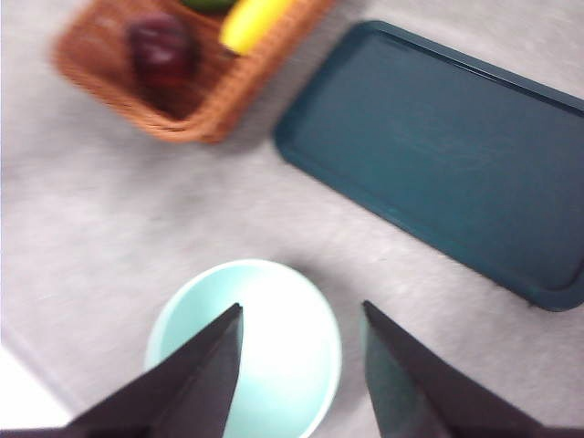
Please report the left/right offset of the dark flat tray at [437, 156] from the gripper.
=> Right: 0.110 m
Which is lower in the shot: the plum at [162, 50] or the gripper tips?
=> The gripper tips
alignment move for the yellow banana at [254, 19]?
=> Left: 0.039 m, up: 0.102 m
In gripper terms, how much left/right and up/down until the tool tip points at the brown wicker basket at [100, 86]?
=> Left: 0.166 m, up: 0.050 m
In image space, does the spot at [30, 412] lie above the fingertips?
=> No
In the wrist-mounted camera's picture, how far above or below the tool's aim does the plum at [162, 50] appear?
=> Up: 0.078 m
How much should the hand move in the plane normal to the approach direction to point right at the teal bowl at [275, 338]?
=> Left: 0.019 m, down: 0.122 m
